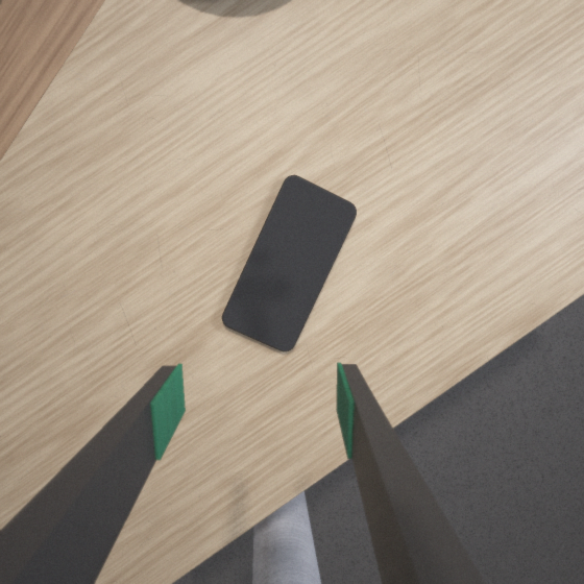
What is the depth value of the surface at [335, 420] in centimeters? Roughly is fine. The camera is 39 cm from the surface at [335, 420].
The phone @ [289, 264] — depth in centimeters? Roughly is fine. Somewhere near 36 cm.
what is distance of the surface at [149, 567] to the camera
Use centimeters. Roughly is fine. About 39 cm.
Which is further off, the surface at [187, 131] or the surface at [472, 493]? My answer is the surface at [472, 493].
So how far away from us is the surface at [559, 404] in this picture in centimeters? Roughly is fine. I'd say 124 cm.
